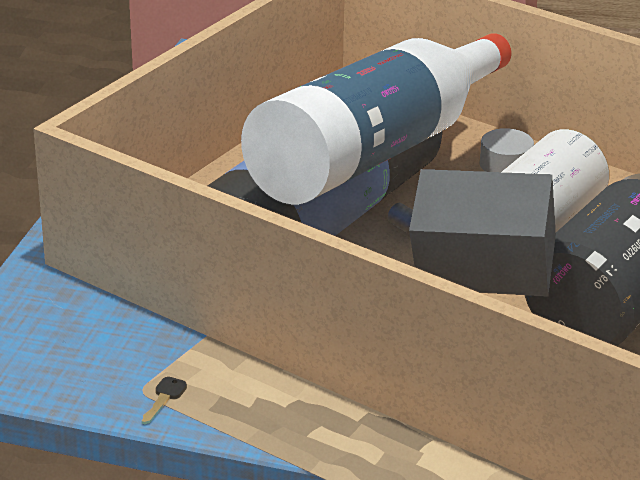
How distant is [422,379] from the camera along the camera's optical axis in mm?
1191

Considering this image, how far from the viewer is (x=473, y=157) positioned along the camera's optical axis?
4.975ft

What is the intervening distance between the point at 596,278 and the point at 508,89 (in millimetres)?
335

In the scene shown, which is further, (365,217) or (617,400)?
(365,217)

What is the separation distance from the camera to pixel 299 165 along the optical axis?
124.5cm

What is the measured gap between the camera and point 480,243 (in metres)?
1.194

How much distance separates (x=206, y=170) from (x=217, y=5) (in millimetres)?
1243

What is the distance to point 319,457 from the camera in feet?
3.901

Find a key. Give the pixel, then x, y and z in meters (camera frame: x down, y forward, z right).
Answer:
[165, 393], at (0.107, 1.239, -0.107)

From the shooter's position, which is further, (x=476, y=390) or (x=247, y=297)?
(x=247, y=297)

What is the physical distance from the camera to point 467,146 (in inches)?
60.32

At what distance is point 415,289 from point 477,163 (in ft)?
1.216

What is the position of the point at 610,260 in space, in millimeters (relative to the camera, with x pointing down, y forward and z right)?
(14, 1236, 201)

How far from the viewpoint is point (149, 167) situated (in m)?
1.268

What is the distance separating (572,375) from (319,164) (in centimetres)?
24.2

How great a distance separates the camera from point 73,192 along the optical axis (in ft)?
4.327

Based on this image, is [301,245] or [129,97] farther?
[129,97]

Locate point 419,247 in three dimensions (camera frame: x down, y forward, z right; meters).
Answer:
(0.005, 1.209, 0.067)

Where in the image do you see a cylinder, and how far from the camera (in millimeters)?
[503,148], 1484 millimeters
